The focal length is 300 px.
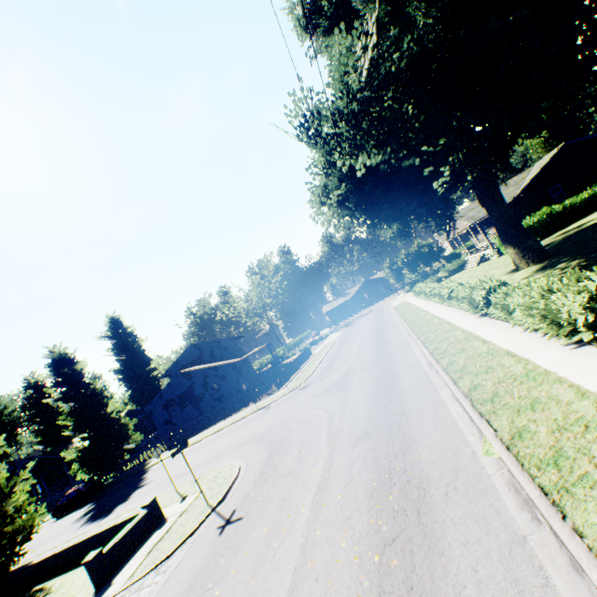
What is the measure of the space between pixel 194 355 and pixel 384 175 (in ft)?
122

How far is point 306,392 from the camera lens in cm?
2023

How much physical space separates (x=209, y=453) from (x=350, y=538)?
15.6 metres

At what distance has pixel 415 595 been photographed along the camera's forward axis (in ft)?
13.4

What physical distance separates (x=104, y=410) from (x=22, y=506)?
17.6 metres

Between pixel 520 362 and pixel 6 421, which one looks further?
pixel 6 421

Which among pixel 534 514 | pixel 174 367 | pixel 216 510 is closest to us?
pixel 534 514

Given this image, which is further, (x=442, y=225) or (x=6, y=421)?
(x=6, y=421)

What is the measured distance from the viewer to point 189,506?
1170 centimetres

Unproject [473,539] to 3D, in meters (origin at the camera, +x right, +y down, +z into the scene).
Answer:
(2.57, 3.54, 4.39)

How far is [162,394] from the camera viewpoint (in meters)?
34.7

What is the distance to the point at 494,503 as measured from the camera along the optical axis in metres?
4.76

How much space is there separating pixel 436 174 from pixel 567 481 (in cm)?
1664

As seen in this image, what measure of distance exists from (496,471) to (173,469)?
68.0 feet

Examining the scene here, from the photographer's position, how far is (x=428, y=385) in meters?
10.4

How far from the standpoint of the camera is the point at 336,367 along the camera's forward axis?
74.2ft

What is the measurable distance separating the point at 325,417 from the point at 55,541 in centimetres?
2064

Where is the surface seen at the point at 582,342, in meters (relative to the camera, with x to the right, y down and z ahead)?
(7.13, 1.11, 7.50)

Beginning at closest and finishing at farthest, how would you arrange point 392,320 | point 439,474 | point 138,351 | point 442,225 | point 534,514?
point 534,514 < point 439,474 < point 442,225 < point 392,320 < point 138,351

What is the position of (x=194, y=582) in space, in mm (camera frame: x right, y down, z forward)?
(-2449, 6687, 7027)

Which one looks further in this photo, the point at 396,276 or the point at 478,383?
the point at 396,276

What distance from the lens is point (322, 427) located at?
39.8ft

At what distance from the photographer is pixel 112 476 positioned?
105 ft
